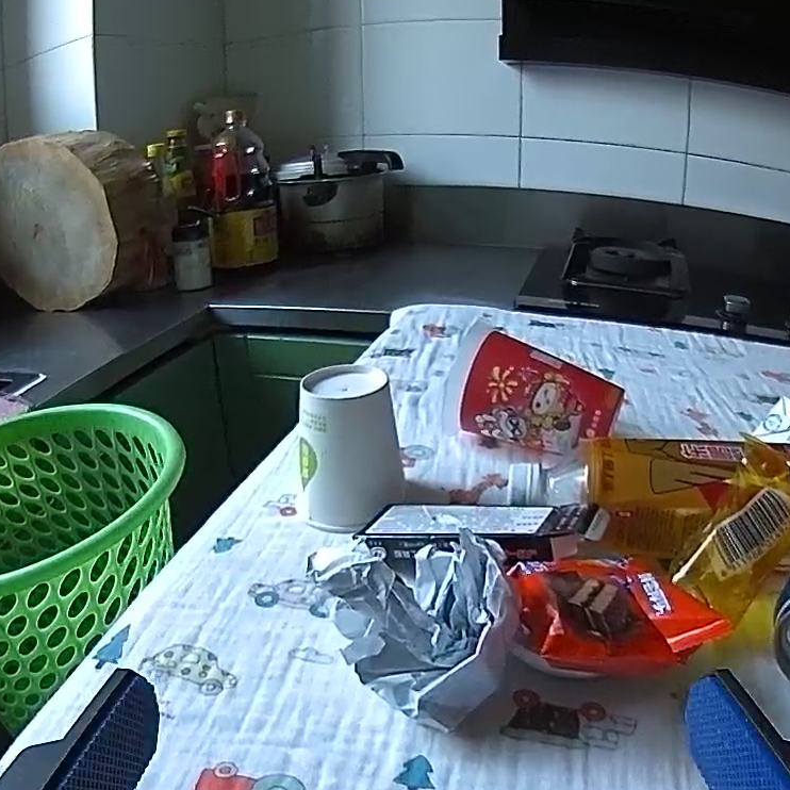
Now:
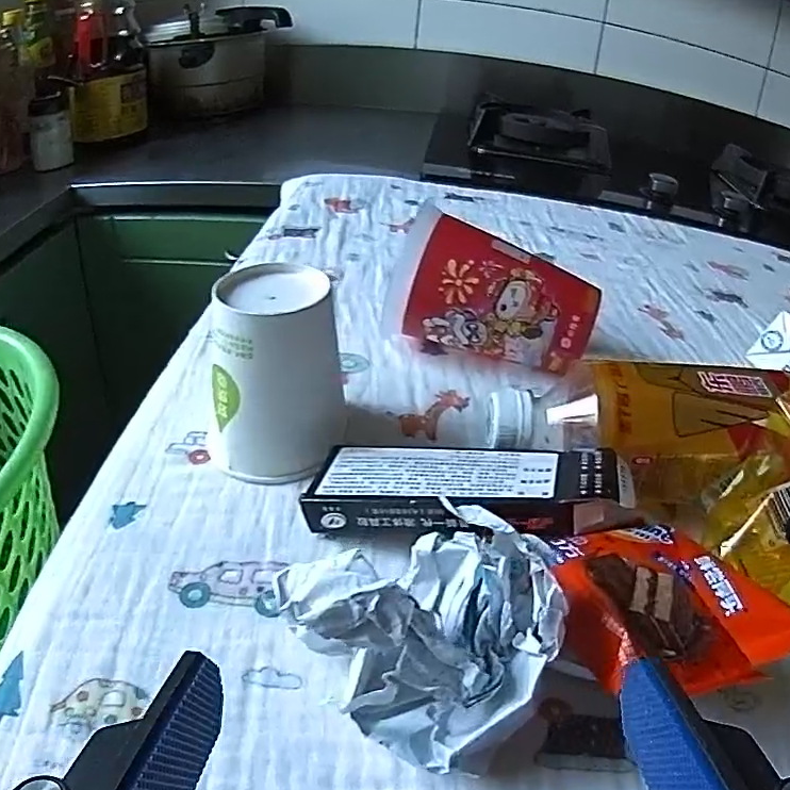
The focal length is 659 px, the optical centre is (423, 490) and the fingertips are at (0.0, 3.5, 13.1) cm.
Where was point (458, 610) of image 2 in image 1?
[439, 595]
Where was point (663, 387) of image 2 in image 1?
[645, 455]
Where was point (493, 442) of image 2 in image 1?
[508, 501]
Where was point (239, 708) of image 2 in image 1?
[281, 671]
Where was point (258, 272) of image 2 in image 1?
[339, 371]
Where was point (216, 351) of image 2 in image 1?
[302, 428]
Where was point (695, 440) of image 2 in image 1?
[670, 496]
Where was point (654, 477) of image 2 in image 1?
[638, 529]
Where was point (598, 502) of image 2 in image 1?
[571, 537]
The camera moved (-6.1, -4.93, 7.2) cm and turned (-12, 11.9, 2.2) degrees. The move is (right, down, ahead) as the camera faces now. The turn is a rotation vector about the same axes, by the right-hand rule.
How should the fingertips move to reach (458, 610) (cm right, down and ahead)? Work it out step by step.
Match in image 1: (439, 595)
Lens distortion: small
Without the rotation = (439, 595) rotated by (12, -11.9, -2.2) degrees = (302, 458)
Parallax in x = 302 - 458 = -156 px
Pixels from centre = 302 - 423 = -121 px
Depth = (focal length * move right - pixels from centre * move ahead) / parallax = (659 * (-6.1) - (-121) * 7.2) / (-156) = (-4019.9 - (-871.2)) / (-156) = -3148.7 / (-156) = 20.2 cm
Right of the camera = (x - centre x) * depth / focal length = (458 - 423) * 20.2 / 659 = 1.1 cm
Down from the camera = (y - centre y) * depth / focal length = (610 - 490) * 20.2 / 659 = 3.7 cm
From the fingertips = (right, down, depth) - fingertips = (1.1, 3.7, 20.2) - (0.0, 3.5, 13.1) = (1.1, 0.2, 7.1) cm
Would the fingertips close on that exact spot? no
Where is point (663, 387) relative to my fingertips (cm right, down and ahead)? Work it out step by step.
Match in image 1: (645, 455)
Lens distortion: small
Without the rotation = (645, 455) rotated by (12, -11.9, -2.2) degrees = (501, 312)
Parallax in x = 501 - 663 = -162 px
Pixels from centre = 501 - 423 = 78 px
Depth = (focal length * move right - pixels from centre * move ahead) / parallax = (659 * (-6.1) - 78 * 7.2) / (-162) = (-4019.9 - 561.6) / (-162) = -4581.5 / (-162) = 28.3 cm
Right of the camera ~ 10.9 cm
Down from the camera ~ -4.7 cm
From the fingertips = (right, down, depth) - fingertips = (10.9, -4.7, 28.3) - (0.0, 3.5, 13.1) = (10.9, -8.2, 15.2) cm
Would the fingertips close on that exact spot? no
